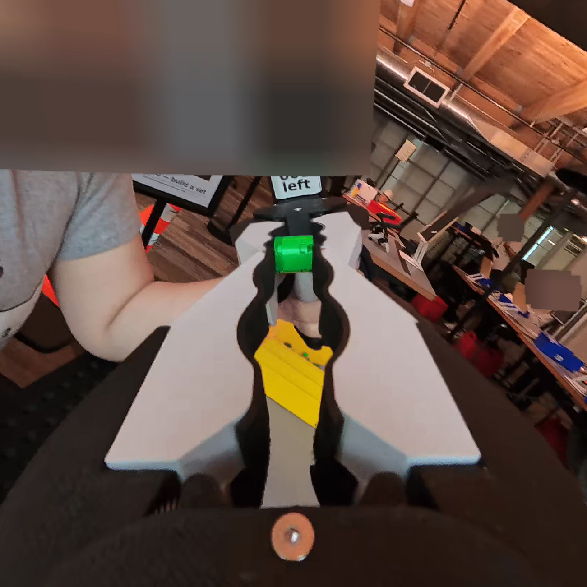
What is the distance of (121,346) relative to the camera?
42.3 cm

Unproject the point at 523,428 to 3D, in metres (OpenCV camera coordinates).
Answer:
(0.044, 0.026, 0.069)

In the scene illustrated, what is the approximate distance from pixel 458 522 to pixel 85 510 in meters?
0.06

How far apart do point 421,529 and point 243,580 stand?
0.03 m

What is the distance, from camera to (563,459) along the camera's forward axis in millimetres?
2776

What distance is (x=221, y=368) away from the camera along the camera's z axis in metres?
0.08

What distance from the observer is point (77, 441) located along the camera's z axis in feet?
0.22

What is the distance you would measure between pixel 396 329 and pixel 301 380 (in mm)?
485

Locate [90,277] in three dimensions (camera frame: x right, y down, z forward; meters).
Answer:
(-0.223, -0.018, 0.404)

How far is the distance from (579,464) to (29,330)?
126.23 inches

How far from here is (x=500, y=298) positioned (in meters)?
3.90

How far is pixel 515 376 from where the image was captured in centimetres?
439.0

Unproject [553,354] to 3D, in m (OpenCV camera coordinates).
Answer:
(1.905, 0.445, 2.643)

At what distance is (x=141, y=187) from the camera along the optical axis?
2.800 ft

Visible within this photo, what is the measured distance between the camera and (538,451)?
0.213 ft

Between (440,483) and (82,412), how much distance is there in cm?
6.8

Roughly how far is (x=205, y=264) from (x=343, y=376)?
258.1 cm

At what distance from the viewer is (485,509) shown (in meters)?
0.06
